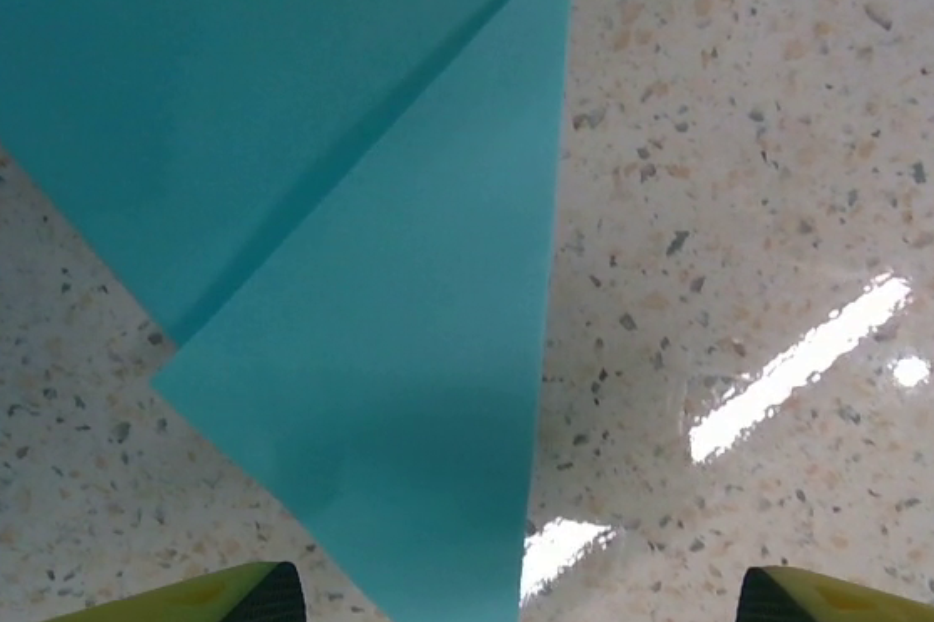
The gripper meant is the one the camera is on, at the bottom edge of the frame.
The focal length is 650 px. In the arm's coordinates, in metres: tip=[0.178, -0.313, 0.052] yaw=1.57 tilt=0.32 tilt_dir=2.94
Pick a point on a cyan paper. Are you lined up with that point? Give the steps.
Cyan paper: at (377, 343)
Where the gripper would land: (507, 494)
Error right in the image ≈ -0.025 m
Error up in the image ≈ 0.032 m
Image right, in the arm's axes = (cos(yaw), sin(yaw)) = (cos(1.57), sin(1.57)) = (0.001, 1.000)
Image up, in the arm's axes = (-sin(yaw), cos(yaw)) = (-1.000, 0.001)
Move = error right × image right + error up × image up = -0.025 × (0.001, 1.000) + 0.032 × (-1.000, 0.001) = (-0.032, -0.025) m
New position = tip + move = (0.178, -0.313) + (-0.032, -0.025) = (0.146, -0.338) m
Distance to move = √((-0.032)² + (-0.025)²) = 0.041 m
Lined up (within 0.02 m)? 0.041 ≥ 0.02, so no
